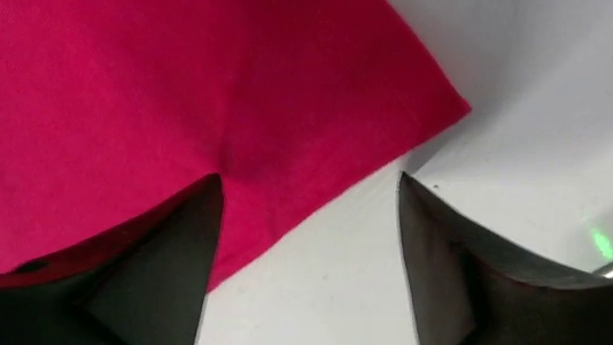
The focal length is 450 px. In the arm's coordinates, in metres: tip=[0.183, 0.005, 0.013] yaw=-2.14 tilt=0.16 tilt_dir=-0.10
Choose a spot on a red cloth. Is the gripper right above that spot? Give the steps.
Red cloth: pixel (122, 43)
Where the gripper would land: (310, 174)
Error right in the image: about -0.051 m
Error up in the image: about 0.049 m
Image right, in the arm's axes = (cos(yaw), sin(yaw)) = (cos(-2.14), sin(-2.14)) = (-0.539, -0.842)
Image up, in the arm's axes = (-sin(yaw), cos(yaw)) = (0.842, -0.539)
Move = error right * image right + error up * image up = -0.051 * (-0.539, -0.842) + 0.049 * (0.842, -0.539) = (0.069, 0.017) m
Goal = tip + move = (0.183, 0.005) + (0.069, 0.017) = (0.252, 0.022) m
Length of the move = sqrt(0.069^2 + 0.017^2) = 0.071 m
Lined up (within 0.02 m)? 0.071 >= 0.02, so no
